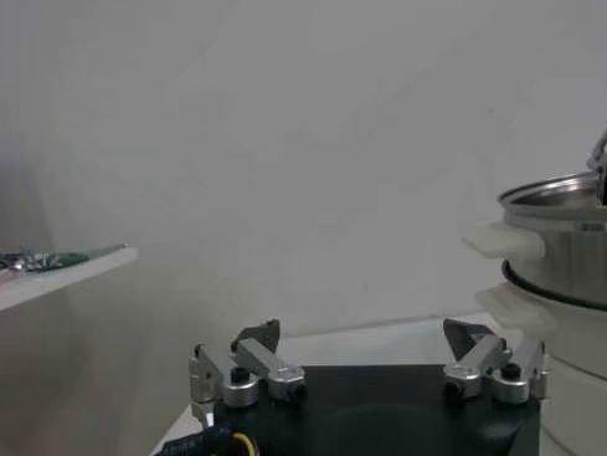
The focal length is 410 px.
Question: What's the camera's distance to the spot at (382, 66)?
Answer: About 651 mm.

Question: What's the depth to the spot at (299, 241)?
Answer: About 726 mm.

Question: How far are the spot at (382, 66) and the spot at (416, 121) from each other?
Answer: About 102 mm.

